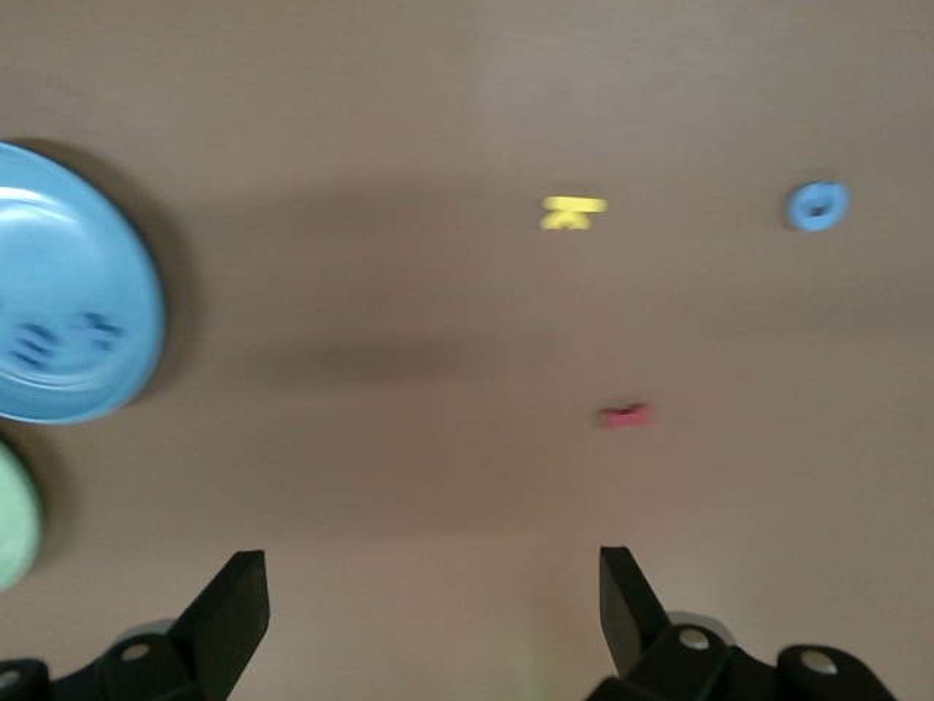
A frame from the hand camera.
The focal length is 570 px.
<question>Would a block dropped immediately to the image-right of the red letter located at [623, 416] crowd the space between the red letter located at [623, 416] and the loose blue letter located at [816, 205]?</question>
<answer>yes</answer>
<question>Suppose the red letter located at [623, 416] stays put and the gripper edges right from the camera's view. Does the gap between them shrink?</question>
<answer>yes</answer>
